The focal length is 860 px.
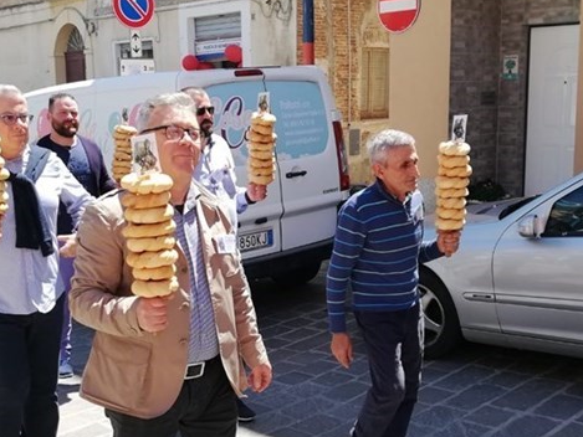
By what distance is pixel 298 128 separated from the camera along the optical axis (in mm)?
8015

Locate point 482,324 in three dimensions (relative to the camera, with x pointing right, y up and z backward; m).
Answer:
(1.42, -0.79, -6.39)

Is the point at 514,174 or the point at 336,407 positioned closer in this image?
the point at 336,407

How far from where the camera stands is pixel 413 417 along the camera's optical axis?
18.4 feet

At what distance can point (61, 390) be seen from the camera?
642cm

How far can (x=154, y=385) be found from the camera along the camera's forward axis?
310cm

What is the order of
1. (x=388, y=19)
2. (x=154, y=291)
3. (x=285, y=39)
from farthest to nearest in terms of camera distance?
(x=285, y=39) > (x=388, y=19) > (x=154, y=291)

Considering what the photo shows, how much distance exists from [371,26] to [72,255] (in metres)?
12.5

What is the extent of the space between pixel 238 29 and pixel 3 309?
40.9 feet

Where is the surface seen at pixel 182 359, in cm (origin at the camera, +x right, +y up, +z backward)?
(-40, -51, -311)

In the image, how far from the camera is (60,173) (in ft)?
15.4

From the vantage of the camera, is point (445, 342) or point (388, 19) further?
point (388, 19)

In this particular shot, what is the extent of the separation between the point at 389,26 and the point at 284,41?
4.34 m

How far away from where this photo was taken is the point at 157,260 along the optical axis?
2768mm

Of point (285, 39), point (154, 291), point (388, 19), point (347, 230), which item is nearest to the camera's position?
point (154, 291)

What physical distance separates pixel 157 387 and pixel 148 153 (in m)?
0.87

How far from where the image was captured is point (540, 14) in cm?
1189

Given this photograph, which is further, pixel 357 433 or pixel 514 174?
pixel 514 174

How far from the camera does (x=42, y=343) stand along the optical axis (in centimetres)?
445

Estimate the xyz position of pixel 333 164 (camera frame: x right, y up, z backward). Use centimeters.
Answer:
(40, 52, -831)

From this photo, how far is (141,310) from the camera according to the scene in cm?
280

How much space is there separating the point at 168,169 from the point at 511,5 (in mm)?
10100

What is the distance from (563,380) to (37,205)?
3945mm
